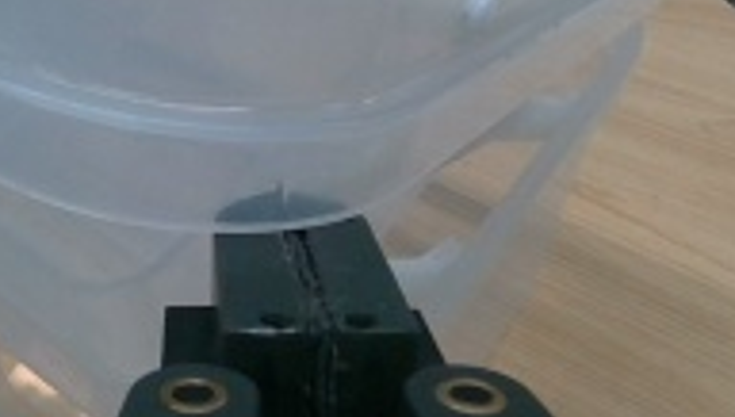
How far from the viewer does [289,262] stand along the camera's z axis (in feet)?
0.33

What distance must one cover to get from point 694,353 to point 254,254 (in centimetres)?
20.7

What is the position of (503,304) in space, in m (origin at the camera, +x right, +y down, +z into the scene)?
(0.040, 0.029, 0.269)

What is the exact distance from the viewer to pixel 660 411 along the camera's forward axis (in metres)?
0.26

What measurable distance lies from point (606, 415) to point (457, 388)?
0.20 metres

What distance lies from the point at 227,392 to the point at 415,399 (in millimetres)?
16

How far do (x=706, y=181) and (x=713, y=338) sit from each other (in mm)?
68

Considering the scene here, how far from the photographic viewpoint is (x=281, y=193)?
0.12 meters

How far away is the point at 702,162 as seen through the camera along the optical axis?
32.9cm

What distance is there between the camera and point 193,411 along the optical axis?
0.07 meters

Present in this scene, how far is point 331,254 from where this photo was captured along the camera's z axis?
10.4 centimetres

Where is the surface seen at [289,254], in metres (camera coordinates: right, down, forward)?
(-0.010, 0.006, 0.106)

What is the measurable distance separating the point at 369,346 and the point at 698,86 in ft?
1.02

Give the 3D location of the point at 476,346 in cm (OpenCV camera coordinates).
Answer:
(3.1, 4.1, 26.0)

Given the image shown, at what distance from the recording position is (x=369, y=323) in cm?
8.6

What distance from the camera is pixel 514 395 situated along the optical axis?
0.08 metres

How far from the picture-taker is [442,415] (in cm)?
7.2
